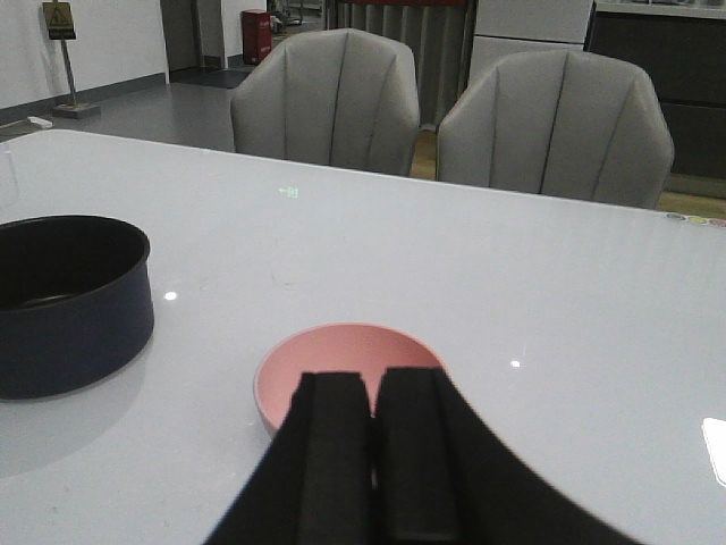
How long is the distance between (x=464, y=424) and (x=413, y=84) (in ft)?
4.22

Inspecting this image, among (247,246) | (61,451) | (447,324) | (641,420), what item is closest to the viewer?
(61,451)

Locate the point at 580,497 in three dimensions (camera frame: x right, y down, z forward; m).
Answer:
(0.144, 0.156, 0.369)

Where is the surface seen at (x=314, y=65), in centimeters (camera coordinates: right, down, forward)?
(-11.3, -48.2, 139.5)

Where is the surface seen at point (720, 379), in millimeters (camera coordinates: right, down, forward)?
(310, 104, 484)

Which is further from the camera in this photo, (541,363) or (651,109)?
(651,109)

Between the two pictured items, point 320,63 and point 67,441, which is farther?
point 320,63

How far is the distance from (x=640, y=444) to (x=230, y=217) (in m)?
0.55

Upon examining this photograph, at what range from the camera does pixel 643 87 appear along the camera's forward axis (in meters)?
1.15

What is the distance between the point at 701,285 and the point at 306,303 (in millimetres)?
442

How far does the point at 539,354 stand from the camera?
50.5 cm

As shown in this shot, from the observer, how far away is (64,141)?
3.368ft

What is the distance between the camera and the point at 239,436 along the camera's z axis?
1.322 ft

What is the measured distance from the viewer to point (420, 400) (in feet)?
0.32

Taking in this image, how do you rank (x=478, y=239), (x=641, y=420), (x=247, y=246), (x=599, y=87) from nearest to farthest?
(x=641, y=420) → (x=247, y=246) → (x=478, y=239) → (x=599, y=87)

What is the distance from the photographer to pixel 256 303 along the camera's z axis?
561 mm

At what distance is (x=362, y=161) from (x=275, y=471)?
1.34 m

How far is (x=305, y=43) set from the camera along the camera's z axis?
1.40 m

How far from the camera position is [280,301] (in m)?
0.57

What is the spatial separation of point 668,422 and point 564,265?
26.0cm

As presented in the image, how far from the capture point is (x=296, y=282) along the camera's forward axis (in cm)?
60.4

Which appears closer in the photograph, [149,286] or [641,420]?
[641,420]

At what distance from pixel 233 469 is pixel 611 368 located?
1.083 ft
